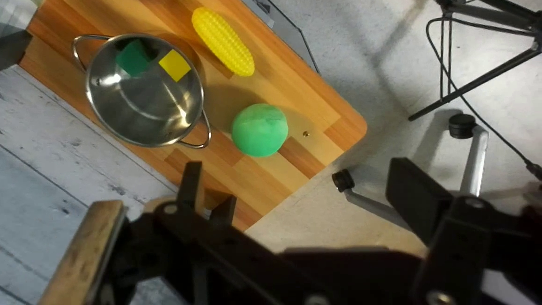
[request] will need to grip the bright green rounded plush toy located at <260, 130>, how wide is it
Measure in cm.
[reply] 6 centimetres wide.
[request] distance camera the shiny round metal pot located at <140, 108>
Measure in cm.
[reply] Somewhere near 43 centimetres.
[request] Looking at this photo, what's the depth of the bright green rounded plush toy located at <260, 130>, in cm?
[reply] The camera is 37 centimetres from the bright green rounded plush toy located at <260, 130>.
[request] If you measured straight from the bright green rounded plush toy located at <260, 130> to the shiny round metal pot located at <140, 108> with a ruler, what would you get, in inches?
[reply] Roughly 6 inches in a straight line.
